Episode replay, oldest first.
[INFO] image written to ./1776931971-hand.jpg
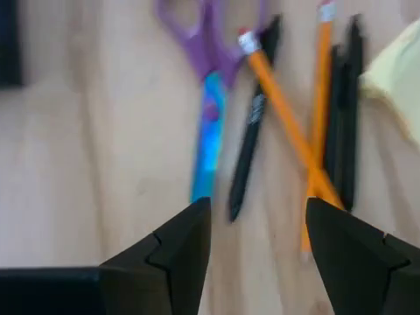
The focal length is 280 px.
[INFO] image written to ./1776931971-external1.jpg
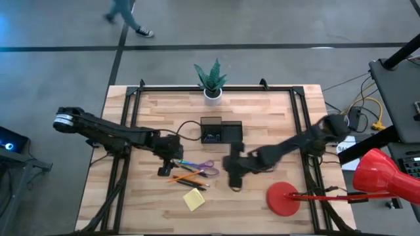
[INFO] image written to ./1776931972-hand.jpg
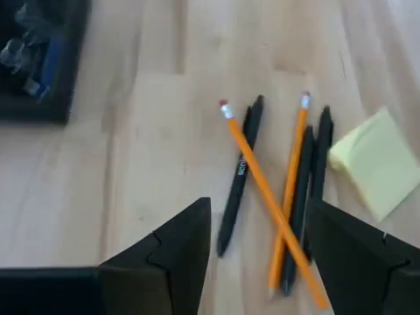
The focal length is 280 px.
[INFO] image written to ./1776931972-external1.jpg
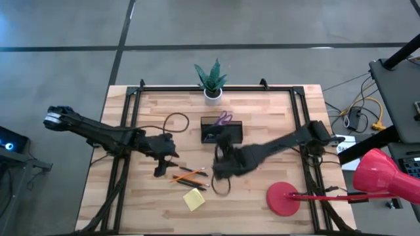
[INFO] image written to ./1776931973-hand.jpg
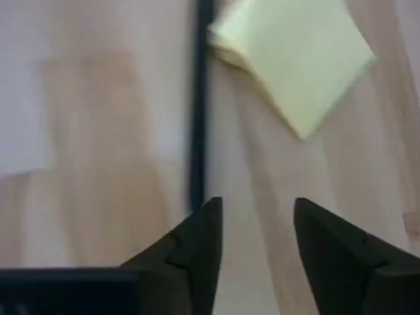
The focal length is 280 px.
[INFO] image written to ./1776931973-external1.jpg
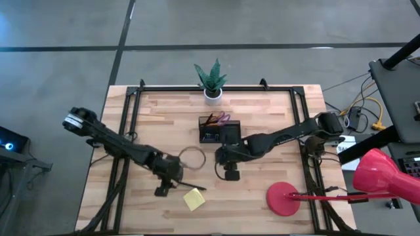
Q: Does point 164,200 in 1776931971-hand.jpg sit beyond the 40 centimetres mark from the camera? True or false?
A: False.
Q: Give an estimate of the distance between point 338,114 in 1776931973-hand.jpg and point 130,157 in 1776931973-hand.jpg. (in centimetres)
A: 12.5 centimetres.
